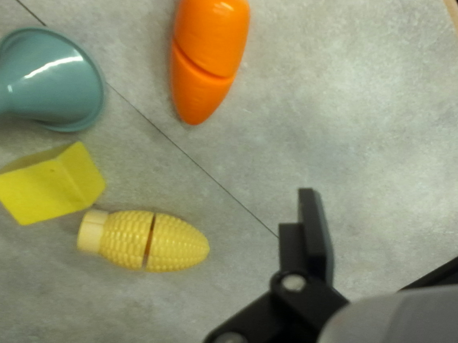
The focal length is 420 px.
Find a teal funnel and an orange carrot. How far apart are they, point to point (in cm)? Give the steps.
Teal funnel: at (57, 80), depth ≈ 20.0 cm
Orange carrot: at (213, 33), depth ≈ 18.7 cm
Gap in the image plane ≈ 7.8 cm
Depth gap = 20.0 - 18.7 = 1.3 cm
Total distance = sqrt(gap in the image plane^2 + depth gap^2) = sqrt(7.8^2 + 1.3^2) = 7.9 cm
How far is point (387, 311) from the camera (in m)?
0.078
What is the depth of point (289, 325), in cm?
10.1
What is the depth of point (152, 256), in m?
0.250
